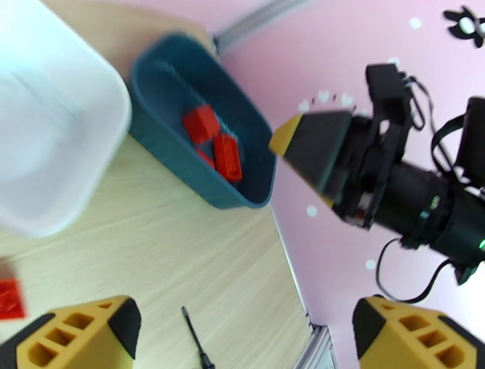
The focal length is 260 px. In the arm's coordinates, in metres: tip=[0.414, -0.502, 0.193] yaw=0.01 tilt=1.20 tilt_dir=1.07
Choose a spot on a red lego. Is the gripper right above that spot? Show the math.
Red lego: pixel (200, 123)
Going straight down, the gripper lands at: (97, 296)
Offset right in the image ≈ 0.078 m
Offset up in the image ≈ 0.225 m
Image right, in the arm's axes = (cos(yaw), sin(yaw)) = (cos(0.01), sin(0.01)) = (1.000, 0.010)
Image up, in the arm's axes = (-sin(yaw), cos(yaw)) = (-0.010, 1.000)
Move = offset right × image right + offset up × image up = 0.078 × (1.000, 0.010) + 0.225 × (-0.010, 1.000) = (0.076, 0.226) m
Goal = tip + move = (0.414, -0.502) + (0.076, 0.226) = (0.490, -0.276) m
Distance to move = √(0.076² + 0.226²) = 0.238 m
Lined up (within 0.02 m)? 0.238 ≥ 0.02, so no
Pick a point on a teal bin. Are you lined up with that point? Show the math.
Teal bin: pixel (176, 78)
Going straight down, the gripper lands at: (97, 296)
Offset right in the image ≈ 0.035 m
Offset up in the image ≈ 0.301 m
Image right, in the arm's axes = (cos(yaw), sin(yaw)) = (cos(0.01), sin(0.01)) = (1.000, 0.010)
Image up, in the arm's axes = (-sin(yaw), cos(yaw)) = (-0.010, 1.000)
Move = offset right × image right + offset up × image up = 0.035 × (1.000, 0.010) + 0.301 × (-0.010, 1.000) = (0.032, 0.301) m
Goal = tip + move = (0.414, -0.502) + (0.032, 0.301) = (0.446, -0.201) m
Distance to move = √(0.032² + 0.301²) = 0.303 m
Lined up (within 0.02 m)? 0.303 ≥ 0.02, so no
